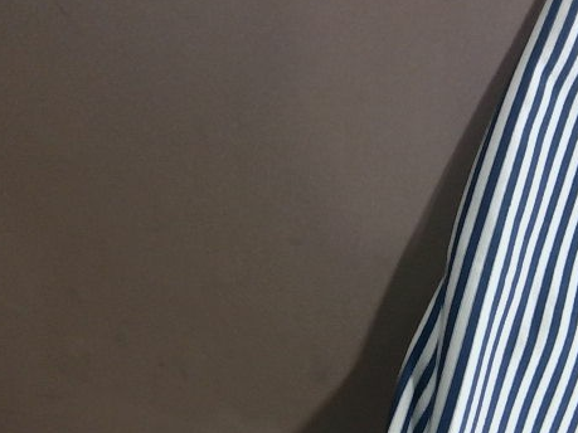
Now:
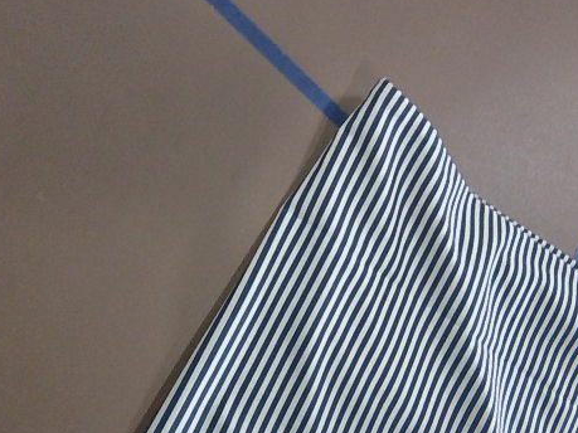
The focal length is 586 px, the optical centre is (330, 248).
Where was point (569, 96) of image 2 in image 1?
out of view
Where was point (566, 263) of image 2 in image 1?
out of view
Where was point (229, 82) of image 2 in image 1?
out of view
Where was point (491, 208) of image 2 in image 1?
out of view
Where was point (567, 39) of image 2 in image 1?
out of view
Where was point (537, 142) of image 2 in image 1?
out of view
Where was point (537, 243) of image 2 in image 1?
out of view
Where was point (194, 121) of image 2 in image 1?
out of view
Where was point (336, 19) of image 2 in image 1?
out of view
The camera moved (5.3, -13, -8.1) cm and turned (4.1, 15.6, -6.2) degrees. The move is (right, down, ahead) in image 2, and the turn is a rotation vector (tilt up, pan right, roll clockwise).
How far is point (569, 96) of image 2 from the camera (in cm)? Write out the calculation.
In image 1: out of view, so can't triangulate
Estimated depth ≈ 38.7 cm
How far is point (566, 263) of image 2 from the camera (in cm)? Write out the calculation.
In image 1: out of view, so can't triangulate
Estimated depth ≈ 36.6 cm
